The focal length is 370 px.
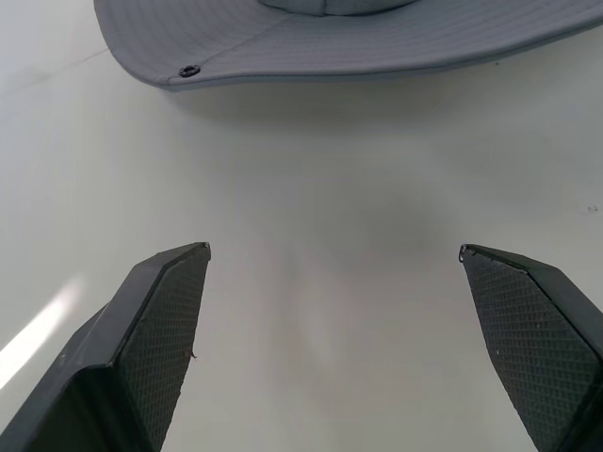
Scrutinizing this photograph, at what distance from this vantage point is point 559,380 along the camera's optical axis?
0.213 ft

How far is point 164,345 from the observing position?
0.231ft

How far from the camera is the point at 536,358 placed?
0.232 feet

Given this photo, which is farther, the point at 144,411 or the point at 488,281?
the point at 488,281

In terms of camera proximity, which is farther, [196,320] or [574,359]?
[196,320]

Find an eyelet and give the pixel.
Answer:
(189, 71)

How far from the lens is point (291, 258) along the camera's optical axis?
0.165 metres

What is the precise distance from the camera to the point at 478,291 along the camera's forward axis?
9.5 cm

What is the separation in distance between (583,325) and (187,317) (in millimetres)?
77

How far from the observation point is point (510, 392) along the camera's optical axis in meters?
0.079

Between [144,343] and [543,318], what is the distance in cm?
7.3

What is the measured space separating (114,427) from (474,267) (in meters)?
0.087

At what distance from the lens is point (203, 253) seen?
0.319 ft

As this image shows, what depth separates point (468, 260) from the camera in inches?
3.95

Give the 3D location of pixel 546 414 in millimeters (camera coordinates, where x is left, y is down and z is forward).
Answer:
(-45, 35, 67)

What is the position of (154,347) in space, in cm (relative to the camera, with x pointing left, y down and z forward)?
(2.6, 2.2, 6.6)
